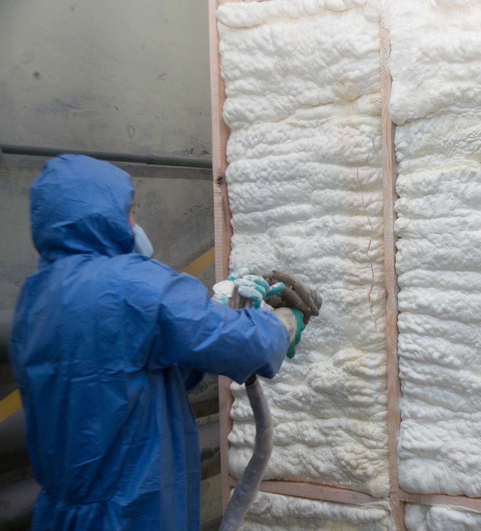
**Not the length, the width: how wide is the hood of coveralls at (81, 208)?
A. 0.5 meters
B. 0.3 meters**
B. 0.3 meters

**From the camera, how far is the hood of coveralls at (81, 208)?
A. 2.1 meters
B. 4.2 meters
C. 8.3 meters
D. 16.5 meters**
A. 2.1 meters

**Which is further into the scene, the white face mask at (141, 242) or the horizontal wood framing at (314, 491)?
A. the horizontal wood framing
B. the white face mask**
A. the horizontal wood framing

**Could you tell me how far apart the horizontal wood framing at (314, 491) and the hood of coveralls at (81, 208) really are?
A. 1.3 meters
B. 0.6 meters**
A. 1.3 meters

